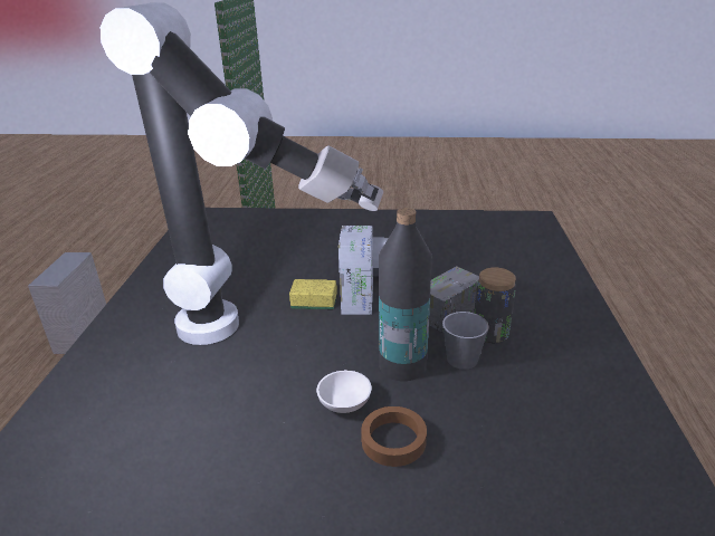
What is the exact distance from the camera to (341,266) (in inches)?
44.05

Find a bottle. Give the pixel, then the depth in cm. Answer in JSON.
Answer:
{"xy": [403, 300], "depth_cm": 90.4}

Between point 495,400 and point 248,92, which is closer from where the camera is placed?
point 248,92

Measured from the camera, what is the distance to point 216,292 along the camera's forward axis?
3.503 ft

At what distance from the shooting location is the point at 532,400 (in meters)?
0.937

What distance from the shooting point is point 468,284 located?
112.6 centimetres

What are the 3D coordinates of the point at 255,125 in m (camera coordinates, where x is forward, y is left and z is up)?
(0.823, 0.150, 0.209)

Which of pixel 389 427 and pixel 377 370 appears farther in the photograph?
pixel 377 370

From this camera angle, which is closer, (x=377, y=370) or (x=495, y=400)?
(x=495, y=400)

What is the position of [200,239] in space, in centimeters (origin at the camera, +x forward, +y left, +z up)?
(102.0, 28.4, 5.2)

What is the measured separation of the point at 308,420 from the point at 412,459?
187 mm

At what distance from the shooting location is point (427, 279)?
0.903 m

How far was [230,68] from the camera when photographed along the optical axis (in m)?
2.514

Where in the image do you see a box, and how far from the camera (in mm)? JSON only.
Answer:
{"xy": [355, 269], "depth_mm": 1121}

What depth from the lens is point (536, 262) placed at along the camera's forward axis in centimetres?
135.0

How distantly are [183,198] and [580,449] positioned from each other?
0.770 meters

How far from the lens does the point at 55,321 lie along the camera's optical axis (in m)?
2.488

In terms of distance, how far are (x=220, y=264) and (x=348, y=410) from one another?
39.0 centimetres

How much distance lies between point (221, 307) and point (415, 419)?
46.2cm
